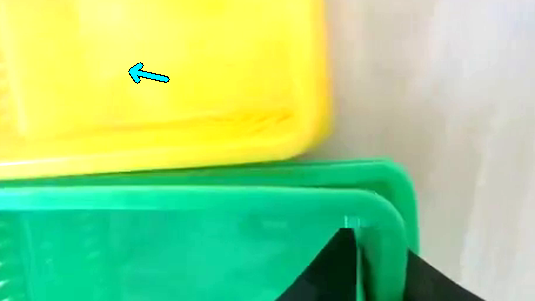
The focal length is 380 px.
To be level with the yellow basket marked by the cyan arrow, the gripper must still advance 68 mm.
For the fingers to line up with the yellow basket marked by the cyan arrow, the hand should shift 91 mm left.
